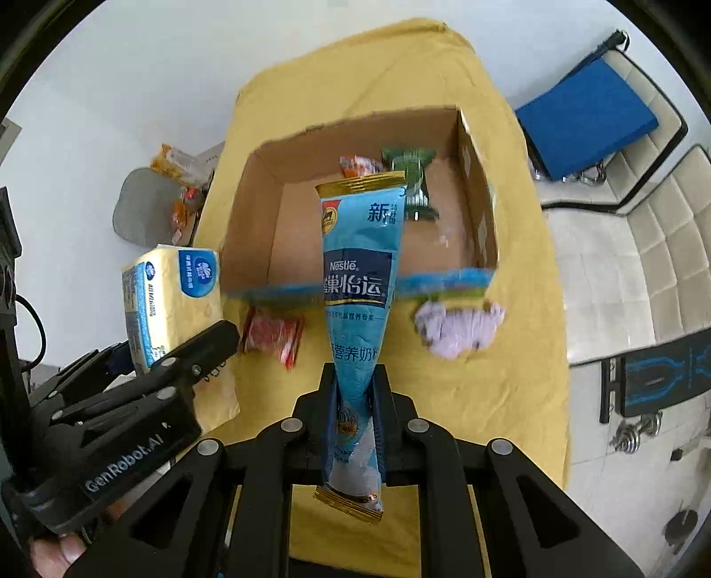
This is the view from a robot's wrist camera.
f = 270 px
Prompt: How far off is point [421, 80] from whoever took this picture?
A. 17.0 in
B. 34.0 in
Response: A

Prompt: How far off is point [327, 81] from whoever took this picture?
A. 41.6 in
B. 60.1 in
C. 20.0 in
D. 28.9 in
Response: C

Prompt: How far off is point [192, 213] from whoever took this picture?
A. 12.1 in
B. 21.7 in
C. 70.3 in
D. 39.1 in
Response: D

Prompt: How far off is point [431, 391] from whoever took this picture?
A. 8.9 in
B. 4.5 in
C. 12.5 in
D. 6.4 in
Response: C

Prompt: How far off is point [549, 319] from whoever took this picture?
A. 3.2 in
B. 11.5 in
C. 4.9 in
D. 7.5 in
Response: B

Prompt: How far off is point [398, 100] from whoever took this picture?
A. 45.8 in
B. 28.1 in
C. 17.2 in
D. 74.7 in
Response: C

